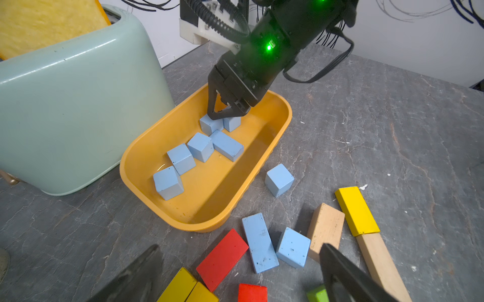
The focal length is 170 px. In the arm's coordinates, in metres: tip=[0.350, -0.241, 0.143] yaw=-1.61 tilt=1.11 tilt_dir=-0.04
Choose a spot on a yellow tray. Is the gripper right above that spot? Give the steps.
Yellow tray: at (209, 198)
Going straight down, the gripper lands at: (240, 268)
Error right in the picture ~ -0.046 m
Error up in the picture ~ 0.082 m
Picture right, in the arm's axes = (cos(yaw), sin(yaw)) = (cos(-1.61), sin(-1.61)) = (-0.039, -0.999)
Picture up, in the arm's axes = (-sin(yaw), cos(yaw)) = (0.999, -0.039)
Move = error right * picture right + error up * picture up = -0.046 * (-0.039, -0.999) + 0.082 * (0.999, -0.039) = (0.084, 0.043) m
Target = tip + move = (0.350, -0.241) + (0.084, 0.043) = (0.434, -0.198) m
Distance to move = sqrt(0.084**2 + 0.043**2) = 0.094 m
Lined up (within 0.02 m)? 0.094 >= 0.02, so no
